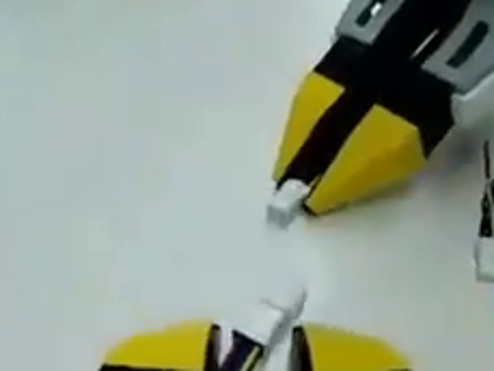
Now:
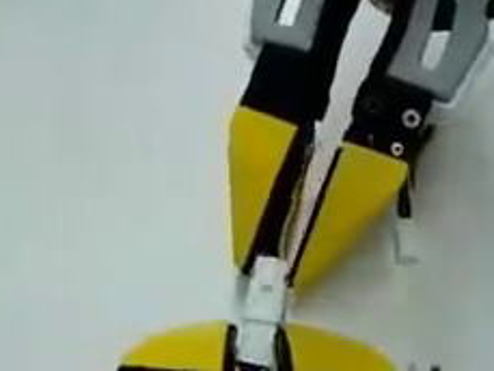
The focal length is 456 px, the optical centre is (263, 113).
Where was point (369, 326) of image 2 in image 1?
[438, 334]
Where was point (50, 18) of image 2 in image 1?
[142, 18]
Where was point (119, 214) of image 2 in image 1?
[198, 196]
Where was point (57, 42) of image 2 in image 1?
[147, 39]
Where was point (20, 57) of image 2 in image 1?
[109, 46]
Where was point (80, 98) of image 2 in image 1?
[168, 90]
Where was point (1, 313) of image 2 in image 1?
[56, 268]
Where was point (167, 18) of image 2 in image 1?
[258, 35]
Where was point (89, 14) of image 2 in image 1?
[181, 20]
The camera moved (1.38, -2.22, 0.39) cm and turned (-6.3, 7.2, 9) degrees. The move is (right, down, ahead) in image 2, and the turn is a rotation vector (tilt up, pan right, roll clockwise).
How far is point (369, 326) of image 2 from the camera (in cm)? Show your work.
In image 1: (438, 334)
Lens distortion: too large to triangulate
Depth ≈ 13.5 cm
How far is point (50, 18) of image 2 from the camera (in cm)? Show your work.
In image 1: (142, 18)
Lens distortion: too large to triangulate
Depth ≈ 36.1 cm
